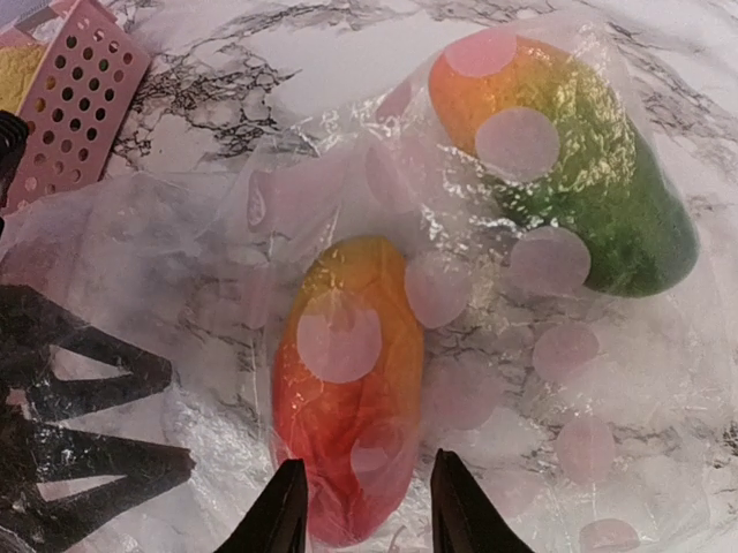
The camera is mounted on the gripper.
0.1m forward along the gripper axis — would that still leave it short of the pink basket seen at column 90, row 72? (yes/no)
Yes.
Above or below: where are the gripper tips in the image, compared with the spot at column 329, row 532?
Above.
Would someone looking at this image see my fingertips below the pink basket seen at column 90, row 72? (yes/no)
Yes.
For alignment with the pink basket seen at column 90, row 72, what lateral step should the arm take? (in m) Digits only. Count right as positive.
-0.175
